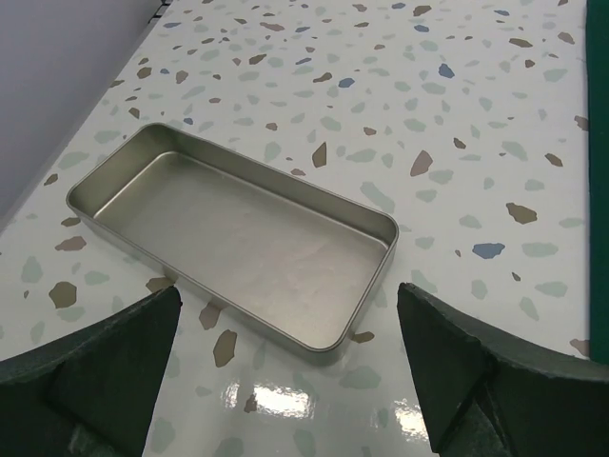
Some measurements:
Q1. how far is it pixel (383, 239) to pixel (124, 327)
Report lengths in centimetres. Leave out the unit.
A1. 16.4

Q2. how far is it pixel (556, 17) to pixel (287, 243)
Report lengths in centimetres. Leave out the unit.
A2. 35.9

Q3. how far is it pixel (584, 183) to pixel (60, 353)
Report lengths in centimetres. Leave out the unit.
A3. 29.8

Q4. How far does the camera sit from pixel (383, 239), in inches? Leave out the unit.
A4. 9.2

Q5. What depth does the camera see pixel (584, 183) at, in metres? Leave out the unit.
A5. 0.247

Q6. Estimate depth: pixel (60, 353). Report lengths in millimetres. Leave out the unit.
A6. 84

